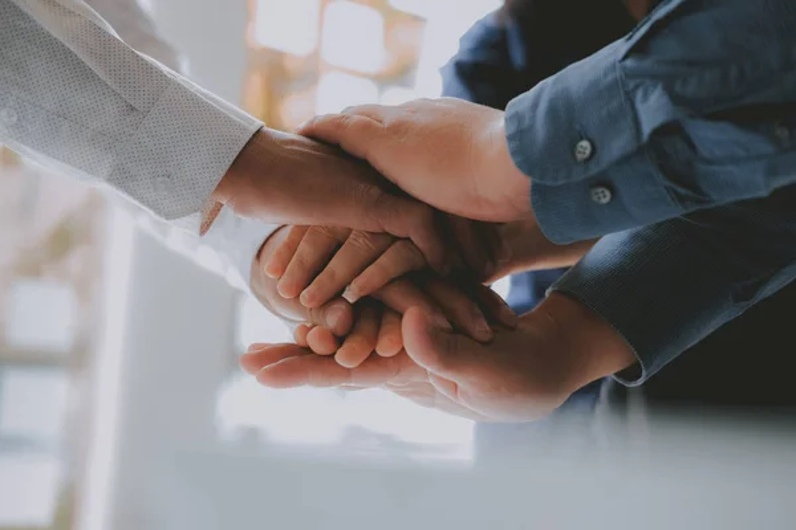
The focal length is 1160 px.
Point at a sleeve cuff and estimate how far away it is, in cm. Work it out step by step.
Pixel: (593, 168)
Edges: (559, 73), (612, 232)
Size in the image = sqrt((612 - 559)^2 + (232 - 73)^2) = 168 px
Actual size: about 9.3 cm
Distance from the camera = focal length * actual size / size in the image = 1160 * 9.3 / 168 = 64.2 cm
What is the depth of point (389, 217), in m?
0.792
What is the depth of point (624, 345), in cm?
76.7
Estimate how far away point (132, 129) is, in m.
0.748
